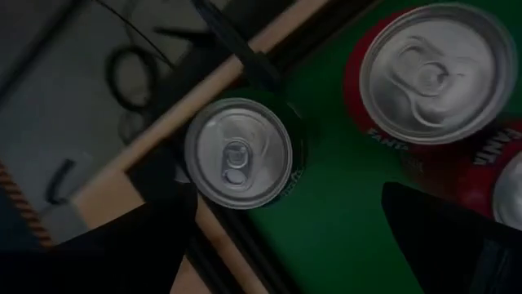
(1) how far up or down should you move the gripper, in its own frame, to line up on the green can seen at (237, 153)?
Solution: To line the gripper up with the green can seen at (237, 153) in its own frame, it must move 0.011 m up.
(2) Would a move to the left bring the gripper in line with the green can seen at (237, 153)? Yes or no?
Solution: Yes.
(3) How far ahead of the fingertips, along the gripper's axis, is the green can seen at (237, 153)?
Solution: Counting only the direction the gripper points, the green can seen at (237, 153) is ahead of the jaw tips by 0.020 m.
